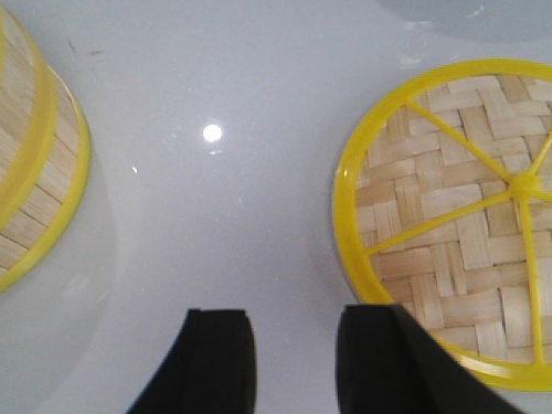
### Quick one: depth of pixel (436, 230)? In cm, please.
Approximately 32.3 cm.

### Need depth of pixel (22, 170) from the camera. In cm, please.
Approximately 32.4 cm.

### Depth to pixel (218, 52), please. In cm, please.
Approximately 42.5 cm.

### Estimate the camera's range to pixel (160, 97). In cm, please.
Approximately 41.4 cm.

### Distance of pixel (361, 55) from the lens? In cm, please.
Approximately 41.2 cm.

